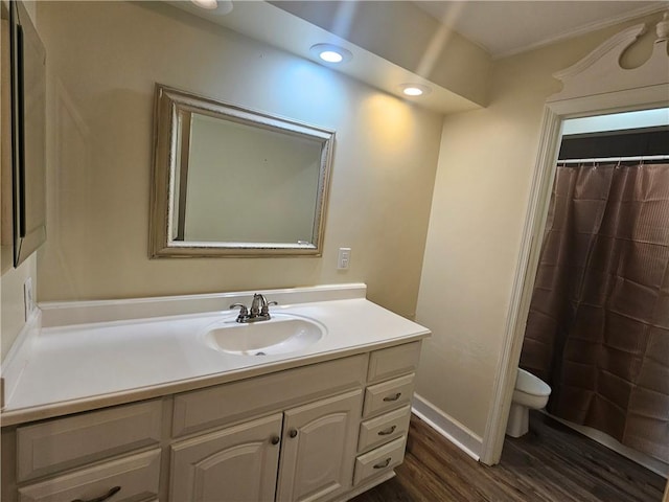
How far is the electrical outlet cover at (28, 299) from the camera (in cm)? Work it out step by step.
Endpoints: (28, 278), (29, 318)
Physical size ≈ 12.5 cm
Size in pixels = √((29 − 28)² + (318 − 278)²) = 40 px
Focal length ≈ 340 px
Distance from the camera = focal length × physical size ÷ size in pixels = 340 × 12.5 ÷ 40 = 106.2 cm
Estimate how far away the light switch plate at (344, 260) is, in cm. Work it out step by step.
Endpoints: (345, 247), (343, 270)
Physical size ≈ 13.2 cm
Size in pixels = √((345 − 343)² + (270 − 247)²) = 23 px
Distance from the camera = focal length × physical size ÷ size in pixels = 340 × 13.2 ÷ 23 = 195.1 cm
